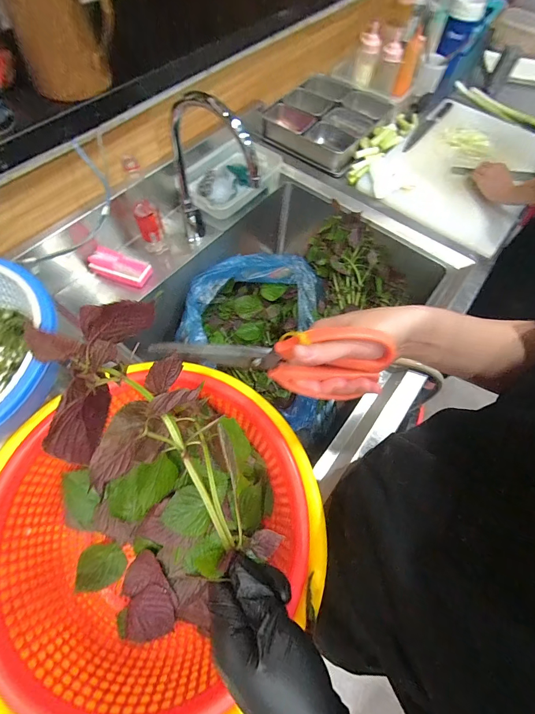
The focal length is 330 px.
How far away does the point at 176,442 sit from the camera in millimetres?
243

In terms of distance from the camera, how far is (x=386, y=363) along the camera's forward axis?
11.95 inches

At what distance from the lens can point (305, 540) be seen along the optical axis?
393mm

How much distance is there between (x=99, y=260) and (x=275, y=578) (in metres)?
0.712

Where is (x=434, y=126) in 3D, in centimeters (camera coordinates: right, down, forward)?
(52.3, -71.9, 102.3)

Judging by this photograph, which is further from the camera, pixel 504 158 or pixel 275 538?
pixel 504 158

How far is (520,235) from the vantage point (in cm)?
87.8

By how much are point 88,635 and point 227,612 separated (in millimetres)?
342

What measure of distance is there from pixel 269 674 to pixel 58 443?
21.8 cm

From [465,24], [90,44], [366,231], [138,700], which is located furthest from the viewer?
[465,24]

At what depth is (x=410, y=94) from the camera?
3.579 feet

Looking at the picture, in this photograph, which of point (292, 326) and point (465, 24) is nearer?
point (292, 326)

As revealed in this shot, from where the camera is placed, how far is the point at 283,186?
3.056ft

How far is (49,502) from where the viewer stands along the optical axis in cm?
47.3

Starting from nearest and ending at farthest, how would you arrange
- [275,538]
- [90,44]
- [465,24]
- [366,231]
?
[275,538] → [90,44] → [366,231] → [465,24]

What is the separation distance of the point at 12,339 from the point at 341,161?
0.907 metres

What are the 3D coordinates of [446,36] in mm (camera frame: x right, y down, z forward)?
(595, -1067, 1090)

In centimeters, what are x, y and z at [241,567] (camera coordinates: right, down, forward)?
(-1.9, 15.3, 23.8)

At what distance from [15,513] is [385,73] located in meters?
1.375

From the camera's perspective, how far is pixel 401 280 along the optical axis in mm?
923

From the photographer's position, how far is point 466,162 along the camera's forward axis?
943 millimetres

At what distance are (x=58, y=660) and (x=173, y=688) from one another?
0.137 meters

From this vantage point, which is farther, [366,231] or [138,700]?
[366,231]
